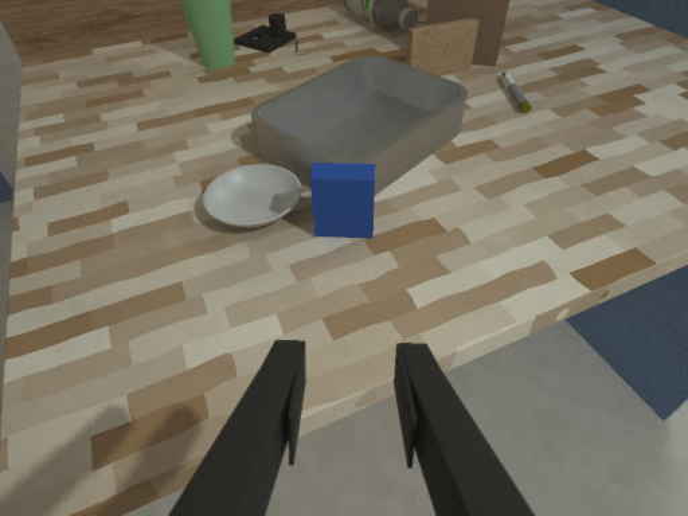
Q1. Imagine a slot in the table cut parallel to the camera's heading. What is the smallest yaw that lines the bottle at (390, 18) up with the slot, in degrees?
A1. 30

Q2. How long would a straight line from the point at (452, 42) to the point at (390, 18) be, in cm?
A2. 16

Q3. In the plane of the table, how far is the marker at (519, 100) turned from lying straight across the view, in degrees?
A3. 87

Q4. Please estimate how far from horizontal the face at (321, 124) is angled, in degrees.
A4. 0

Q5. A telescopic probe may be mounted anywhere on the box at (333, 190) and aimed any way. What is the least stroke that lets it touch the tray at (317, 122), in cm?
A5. 3

